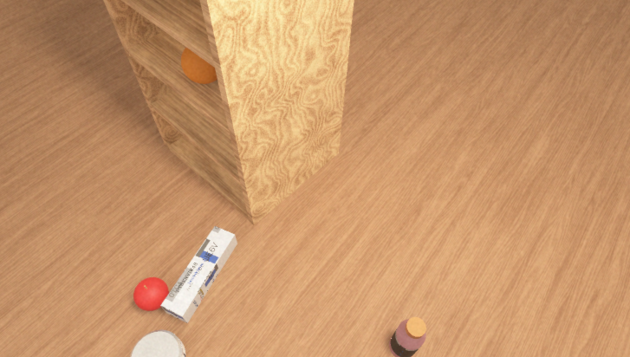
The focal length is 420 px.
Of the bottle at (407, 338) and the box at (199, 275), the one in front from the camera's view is the bottle.
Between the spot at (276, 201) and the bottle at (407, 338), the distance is 39cm.
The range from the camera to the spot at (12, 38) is 122cm.
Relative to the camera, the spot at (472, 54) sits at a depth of 122cm.
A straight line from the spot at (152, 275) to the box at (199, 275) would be 11cm long.
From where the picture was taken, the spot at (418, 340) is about 65cm away.
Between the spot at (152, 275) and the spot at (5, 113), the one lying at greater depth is the spot at (5, 113).
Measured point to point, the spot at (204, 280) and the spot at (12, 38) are 101cm apart.
